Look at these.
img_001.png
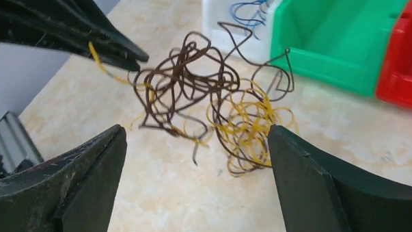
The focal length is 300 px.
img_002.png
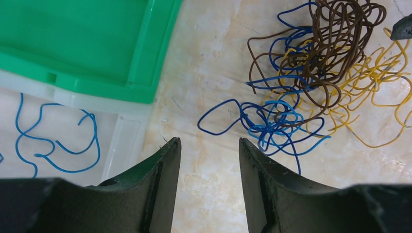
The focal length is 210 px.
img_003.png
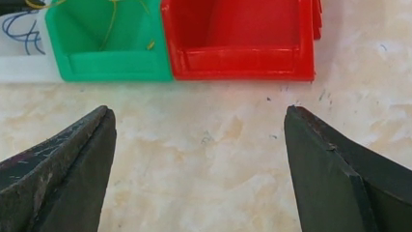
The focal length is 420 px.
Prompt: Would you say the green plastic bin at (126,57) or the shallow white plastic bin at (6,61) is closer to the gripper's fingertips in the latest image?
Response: The green plastic bin.

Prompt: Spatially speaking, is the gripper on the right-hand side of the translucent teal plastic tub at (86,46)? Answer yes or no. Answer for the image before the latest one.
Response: Yes.

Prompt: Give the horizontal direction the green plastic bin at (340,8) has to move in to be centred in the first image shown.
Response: Left.

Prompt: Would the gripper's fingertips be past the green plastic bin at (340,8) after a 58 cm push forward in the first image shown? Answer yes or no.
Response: Yes.

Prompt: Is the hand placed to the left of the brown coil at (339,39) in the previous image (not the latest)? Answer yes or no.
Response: Yes.

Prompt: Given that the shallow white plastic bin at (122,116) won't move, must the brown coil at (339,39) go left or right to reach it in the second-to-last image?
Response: Left.

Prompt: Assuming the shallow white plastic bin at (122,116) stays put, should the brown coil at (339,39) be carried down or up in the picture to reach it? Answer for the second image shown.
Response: Down.

